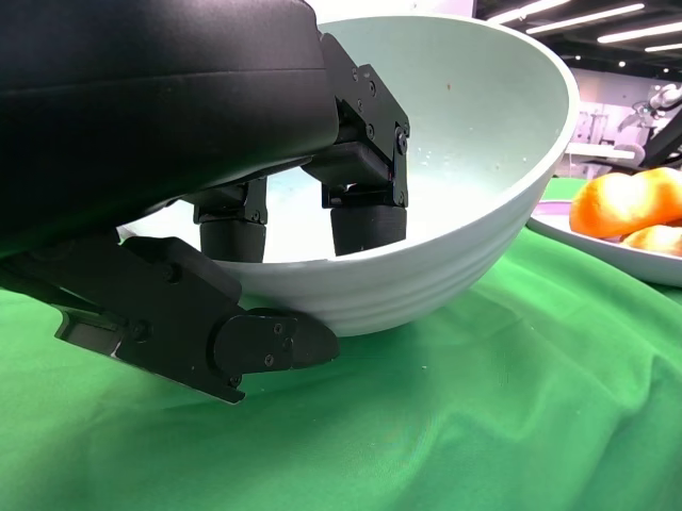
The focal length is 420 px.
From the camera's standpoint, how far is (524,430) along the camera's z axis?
14.7 centimetres

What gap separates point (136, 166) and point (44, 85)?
1.6cm

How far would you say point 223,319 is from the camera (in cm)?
11.0

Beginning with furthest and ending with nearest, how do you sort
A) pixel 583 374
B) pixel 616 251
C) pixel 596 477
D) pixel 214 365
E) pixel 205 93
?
pixel 616 251
pixel 583 374
pixel 596 477
pixel 214 365
pixel 205 93

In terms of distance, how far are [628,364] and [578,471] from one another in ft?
0.25

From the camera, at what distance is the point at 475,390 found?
0.17 m

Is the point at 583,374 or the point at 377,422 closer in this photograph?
the point at 377,422

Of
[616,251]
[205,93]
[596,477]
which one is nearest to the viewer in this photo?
[205,93]

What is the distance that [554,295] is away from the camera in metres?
0.25

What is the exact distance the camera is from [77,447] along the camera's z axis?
0.13m

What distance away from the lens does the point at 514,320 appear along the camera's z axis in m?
0.22

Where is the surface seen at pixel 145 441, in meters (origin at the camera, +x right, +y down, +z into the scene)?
(-0.065, 0.059, 0.132)

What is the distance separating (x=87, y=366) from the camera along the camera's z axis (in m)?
0.16

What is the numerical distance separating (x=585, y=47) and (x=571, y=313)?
6121 mm

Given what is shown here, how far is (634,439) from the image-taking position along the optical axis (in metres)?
0.15

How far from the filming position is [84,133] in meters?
0.06

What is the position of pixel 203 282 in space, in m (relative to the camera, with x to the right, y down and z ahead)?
(-0.036, 0.007, 0.105)

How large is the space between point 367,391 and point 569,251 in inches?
7.60

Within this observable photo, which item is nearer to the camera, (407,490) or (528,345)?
(407,490)

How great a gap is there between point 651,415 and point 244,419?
6.05 inches

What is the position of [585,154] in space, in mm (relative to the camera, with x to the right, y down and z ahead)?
(740, -316, 1292)

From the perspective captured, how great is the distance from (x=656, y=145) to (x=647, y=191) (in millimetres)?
1757

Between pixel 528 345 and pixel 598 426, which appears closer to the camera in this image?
pixel 598 426
